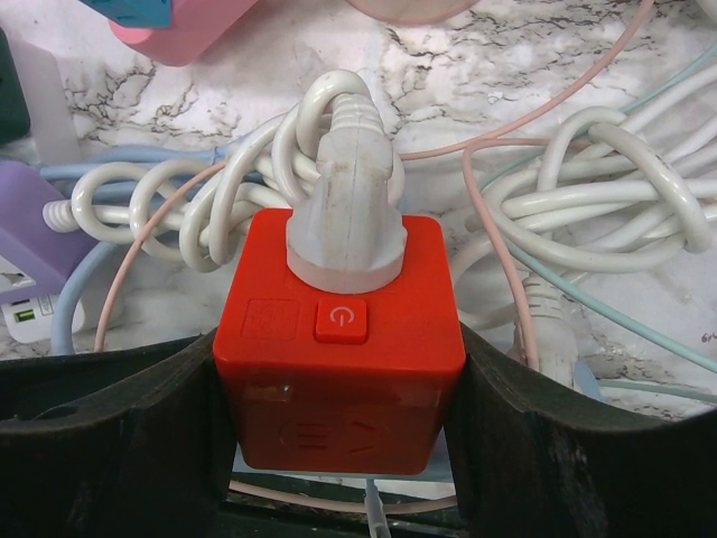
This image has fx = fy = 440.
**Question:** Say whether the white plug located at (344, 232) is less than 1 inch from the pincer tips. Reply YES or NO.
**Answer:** NO.

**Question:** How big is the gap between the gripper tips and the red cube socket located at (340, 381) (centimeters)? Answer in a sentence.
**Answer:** The separation between the fingertips and the red cube socket located at (340, 381) measures 5.0 centimeters.

